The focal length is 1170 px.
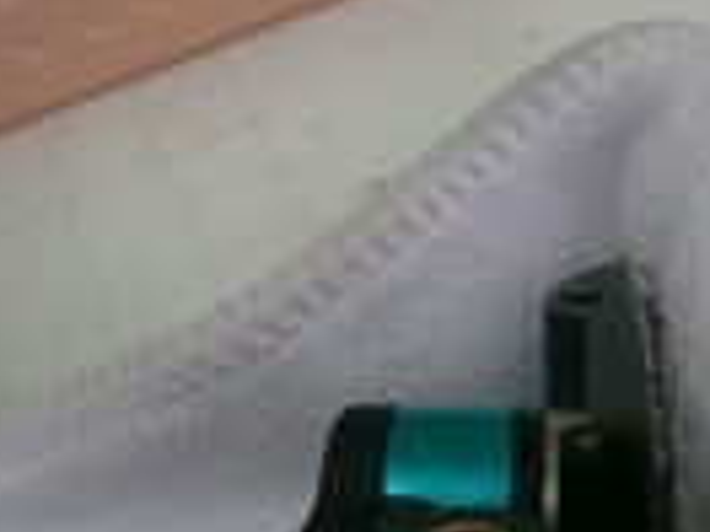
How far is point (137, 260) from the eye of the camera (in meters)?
0.268

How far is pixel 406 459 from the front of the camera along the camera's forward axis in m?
0.087

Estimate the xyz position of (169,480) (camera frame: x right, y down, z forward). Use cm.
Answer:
(-2.6, 3.2, 17.6)

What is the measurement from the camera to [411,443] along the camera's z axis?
8.8 cm

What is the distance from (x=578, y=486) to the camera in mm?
80

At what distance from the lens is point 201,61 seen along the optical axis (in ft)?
1.007

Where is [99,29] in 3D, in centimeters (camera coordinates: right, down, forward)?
(-5.8, -5.5, 29.5)

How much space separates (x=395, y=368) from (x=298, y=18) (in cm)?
16.9

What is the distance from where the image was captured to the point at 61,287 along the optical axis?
26.9 centimetres

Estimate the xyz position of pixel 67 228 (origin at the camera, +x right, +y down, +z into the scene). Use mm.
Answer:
(-63, -8, 280)

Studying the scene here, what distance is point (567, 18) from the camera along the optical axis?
287 millimetres

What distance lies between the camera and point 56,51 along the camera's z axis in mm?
294

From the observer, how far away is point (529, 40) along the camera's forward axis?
286 mm
